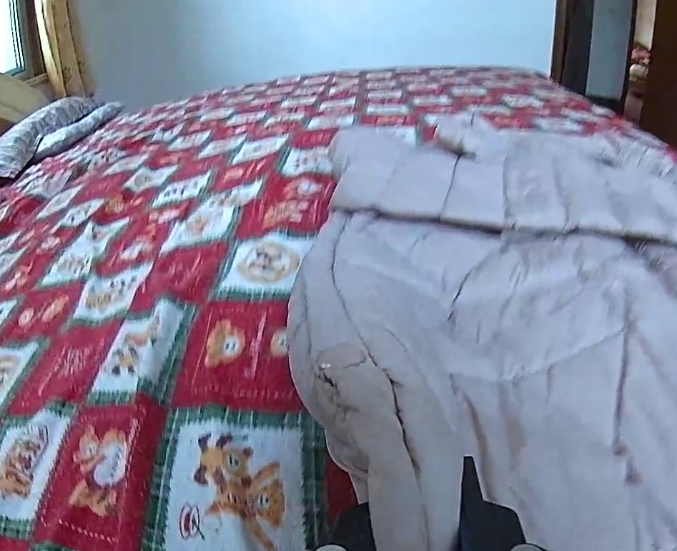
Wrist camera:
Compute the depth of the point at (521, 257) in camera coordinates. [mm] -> 267
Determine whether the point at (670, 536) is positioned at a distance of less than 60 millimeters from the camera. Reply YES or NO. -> NO
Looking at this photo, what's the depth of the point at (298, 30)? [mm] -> 2032
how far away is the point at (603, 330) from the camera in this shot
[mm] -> 201
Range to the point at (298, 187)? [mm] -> 475
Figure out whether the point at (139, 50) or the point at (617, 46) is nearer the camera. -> point at (139, 50)
